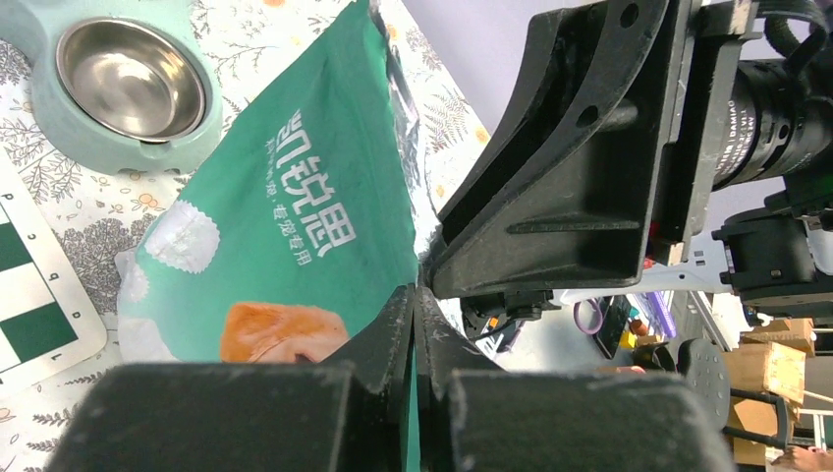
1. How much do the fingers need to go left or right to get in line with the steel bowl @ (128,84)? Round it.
left 11 inches
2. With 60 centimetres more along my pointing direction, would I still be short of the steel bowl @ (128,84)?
no
